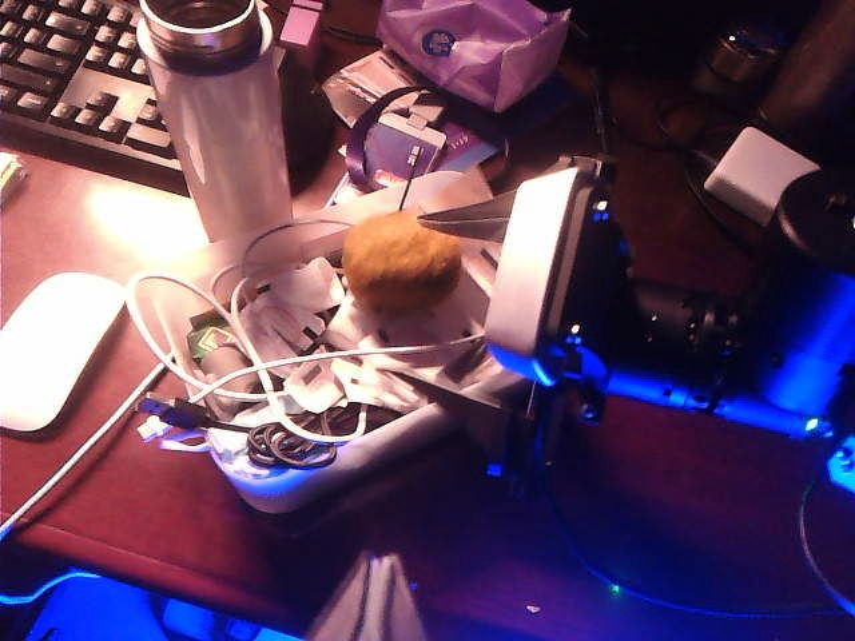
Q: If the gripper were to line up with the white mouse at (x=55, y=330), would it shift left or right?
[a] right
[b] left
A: [b]
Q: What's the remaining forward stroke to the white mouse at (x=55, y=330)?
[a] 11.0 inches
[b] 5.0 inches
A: [a]
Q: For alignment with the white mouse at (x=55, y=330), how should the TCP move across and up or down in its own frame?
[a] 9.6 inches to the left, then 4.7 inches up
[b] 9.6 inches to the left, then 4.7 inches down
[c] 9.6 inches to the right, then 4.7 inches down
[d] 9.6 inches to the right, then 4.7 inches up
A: [b]
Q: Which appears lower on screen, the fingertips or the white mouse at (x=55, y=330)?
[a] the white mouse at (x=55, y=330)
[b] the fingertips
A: [b]
